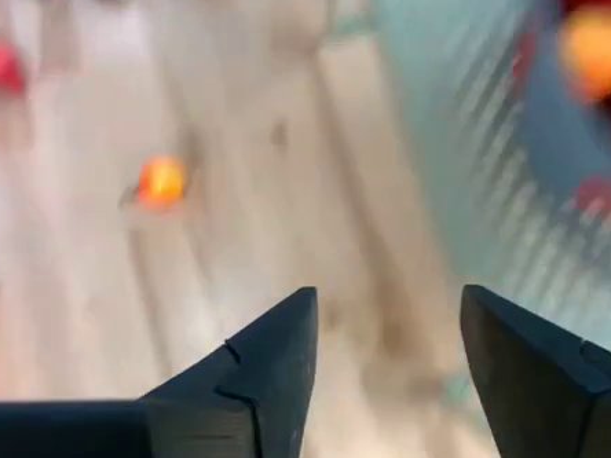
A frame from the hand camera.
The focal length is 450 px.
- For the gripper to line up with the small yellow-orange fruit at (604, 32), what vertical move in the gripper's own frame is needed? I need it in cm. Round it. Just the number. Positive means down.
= -7
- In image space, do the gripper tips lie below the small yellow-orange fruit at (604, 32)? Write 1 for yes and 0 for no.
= 1
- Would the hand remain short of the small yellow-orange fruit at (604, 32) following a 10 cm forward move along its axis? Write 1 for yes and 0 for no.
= 0
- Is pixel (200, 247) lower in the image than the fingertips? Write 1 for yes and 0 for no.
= 0
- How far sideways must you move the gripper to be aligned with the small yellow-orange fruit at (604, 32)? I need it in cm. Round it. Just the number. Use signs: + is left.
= -8
